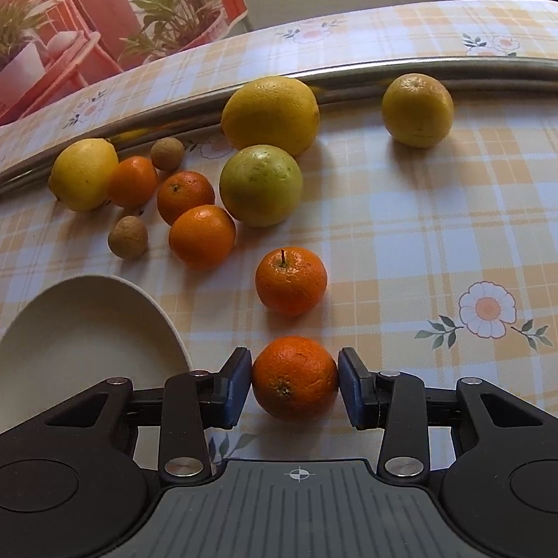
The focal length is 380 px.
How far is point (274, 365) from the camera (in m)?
0.127
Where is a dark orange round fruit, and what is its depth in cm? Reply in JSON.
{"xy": [293, 377], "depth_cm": 12.4}
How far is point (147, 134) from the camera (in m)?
0.282
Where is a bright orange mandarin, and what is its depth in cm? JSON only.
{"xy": [132, 185], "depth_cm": 24.6}
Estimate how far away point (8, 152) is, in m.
0.407
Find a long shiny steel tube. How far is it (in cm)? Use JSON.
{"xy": [461, 74], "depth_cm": 22.0}
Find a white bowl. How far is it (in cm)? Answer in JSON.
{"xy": [90, 329], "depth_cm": 22.0}
